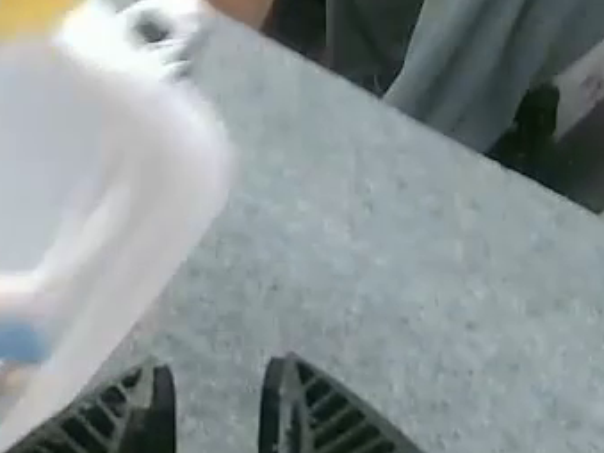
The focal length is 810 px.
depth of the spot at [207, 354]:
14.5 inches
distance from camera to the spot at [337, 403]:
4.7 inches
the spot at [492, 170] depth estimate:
20.3 inches
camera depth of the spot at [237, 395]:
14.2 inches
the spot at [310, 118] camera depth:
19.0 inches
